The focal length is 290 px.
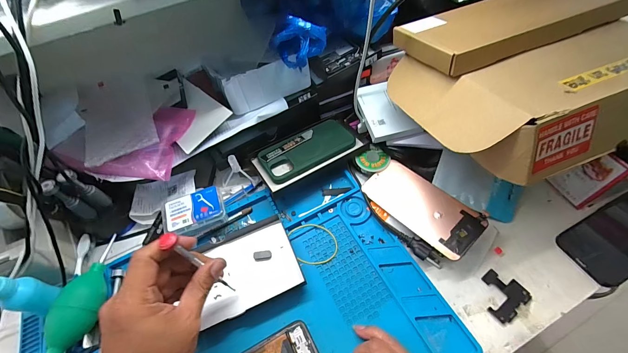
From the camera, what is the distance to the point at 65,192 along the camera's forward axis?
0.341 meters

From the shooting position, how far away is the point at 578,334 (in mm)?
914

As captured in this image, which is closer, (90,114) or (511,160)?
(511,160)

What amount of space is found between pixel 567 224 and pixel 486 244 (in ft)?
0.408

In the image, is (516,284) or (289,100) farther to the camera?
(289,100)

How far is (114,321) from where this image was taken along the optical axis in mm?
231

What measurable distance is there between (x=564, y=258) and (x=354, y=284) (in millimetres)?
275

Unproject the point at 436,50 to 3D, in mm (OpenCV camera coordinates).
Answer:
(143, -147, 334)

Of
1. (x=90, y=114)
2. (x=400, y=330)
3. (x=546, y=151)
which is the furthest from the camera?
(x=90, y=114)

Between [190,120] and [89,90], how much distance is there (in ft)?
0.590

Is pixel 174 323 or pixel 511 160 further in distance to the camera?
pixel 511 160

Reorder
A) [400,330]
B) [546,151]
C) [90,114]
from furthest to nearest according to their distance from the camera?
1. [90,114]
2. [400,330]
3. [546,151]

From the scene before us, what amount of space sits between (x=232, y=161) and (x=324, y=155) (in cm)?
14.0

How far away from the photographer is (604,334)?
36.15 inches

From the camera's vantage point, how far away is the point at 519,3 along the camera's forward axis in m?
0.443

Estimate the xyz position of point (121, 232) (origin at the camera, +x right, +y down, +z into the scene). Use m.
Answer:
(-0.285, 0.083, 0.424)

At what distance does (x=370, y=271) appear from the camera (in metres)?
0.373

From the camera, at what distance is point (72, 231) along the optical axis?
1.320 ft

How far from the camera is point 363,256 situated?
0.385 metres

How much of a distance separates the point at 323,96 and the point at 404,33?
163mm

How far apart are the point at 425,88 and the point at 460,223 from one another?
17.8 cm

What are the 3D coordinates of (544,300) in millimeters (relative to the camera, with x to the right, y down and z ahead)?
(273, 147, 339)

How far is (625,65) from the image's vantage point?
0.315 meters
